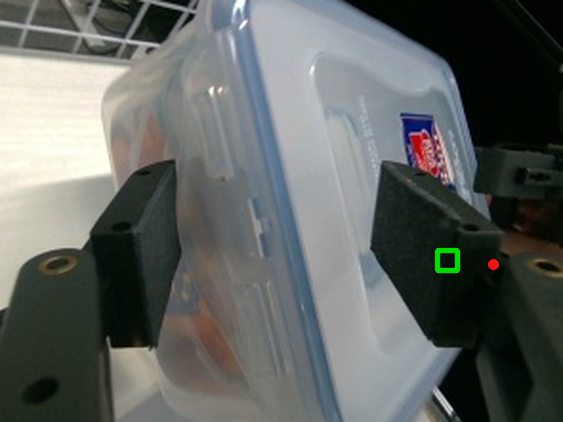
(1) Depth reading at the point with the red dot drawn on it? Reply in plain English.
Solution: Roughly 83 millimeters from the viewpoint.
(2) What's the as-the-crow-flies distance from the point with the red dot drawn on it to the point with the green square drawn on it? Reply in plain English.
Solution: About 8 millimeters apart.
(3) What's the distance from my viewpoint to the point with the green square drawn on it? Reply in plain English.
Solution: It's roughly 85 millimeters from the lens.
